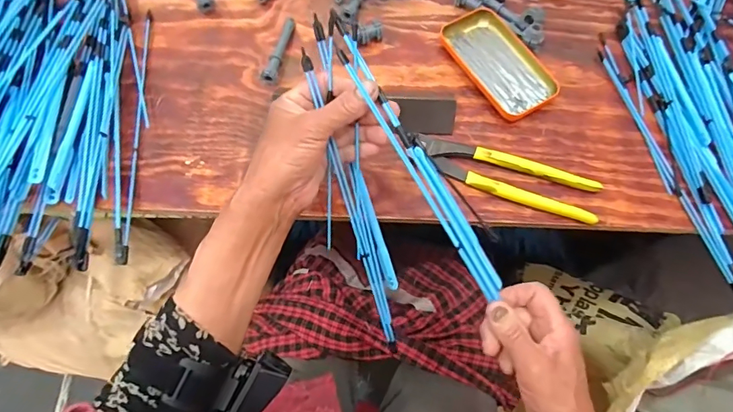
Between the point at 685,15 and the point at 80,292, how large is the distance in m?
1.05

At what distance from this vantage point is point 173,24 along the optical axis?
547mm

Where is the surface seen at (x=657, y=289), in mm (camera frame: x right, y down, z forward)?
(722, 207, 1031)

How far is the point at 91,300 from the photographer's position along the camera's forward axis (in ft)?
2.71

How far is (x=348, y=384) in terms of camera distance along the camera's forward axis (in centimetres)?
60.8

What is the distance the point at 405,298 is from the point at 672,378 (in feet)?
1.12

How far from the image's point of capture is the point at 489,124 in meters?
0.47

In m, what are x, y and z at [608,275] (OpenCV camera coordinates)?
(0.629, 0.182, 1.089)

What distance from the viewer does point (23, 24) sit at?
50.1 cm

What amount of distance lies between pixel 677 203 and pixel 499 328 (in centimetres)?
25.2

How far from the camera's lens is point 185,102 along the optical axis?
19.59 inches

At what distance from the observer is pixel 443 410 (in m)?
0.55

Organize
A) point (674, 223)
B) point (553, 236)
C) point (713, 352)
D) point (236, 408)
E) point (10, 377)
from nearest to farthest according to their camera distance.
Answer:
point (236, 408)
point (674, 223)
point (713, 352)
point (553, 236)
point (10, 377)

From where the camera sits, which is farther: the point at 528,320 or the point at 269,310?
the point at 269,310

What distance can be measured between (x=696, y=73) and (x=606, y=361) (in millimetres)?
402

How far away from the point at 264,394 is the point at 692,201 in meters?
0.46

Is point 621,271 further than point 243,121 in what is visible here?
Yes

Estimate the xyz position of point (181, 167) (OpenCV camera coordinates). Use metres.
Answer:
(-0.191, -0.040, 0.470)

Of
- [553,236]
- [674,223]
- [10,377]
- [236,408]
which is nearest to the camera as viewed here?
[236,408]

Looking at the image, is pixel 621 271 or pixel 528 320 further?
pixel 621 271

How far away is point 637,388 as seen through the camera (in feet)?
1.50

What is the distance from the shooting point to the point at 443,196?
1.204 feet

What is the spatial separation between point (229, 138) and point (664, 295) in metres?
1.07
